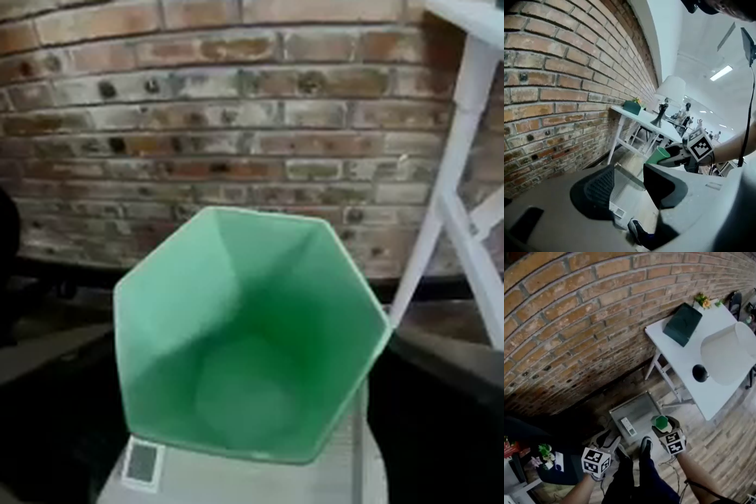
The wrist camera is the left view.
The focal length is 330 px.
Prompt: Tell me which of the point at [15, 75] and the point at [55, 1] is more distant from the lens.
Response: the point at [15, 75]

Prompt: Along the viewing direction, how far away is the point at [9, 99]?
Response: 53.3 centimeters

Prompt: Work out whether the point at [105, 77] or the point at [296, 176] is the more distant one.
Response: the point at [296, 176]

Prompt: I'd like the distance from the camera to the point at [36, 70].
Response: 48.3 centimeters

Prompt: From the camera, how far is the point at [64, 36]?
Response: 43.1 centimeters

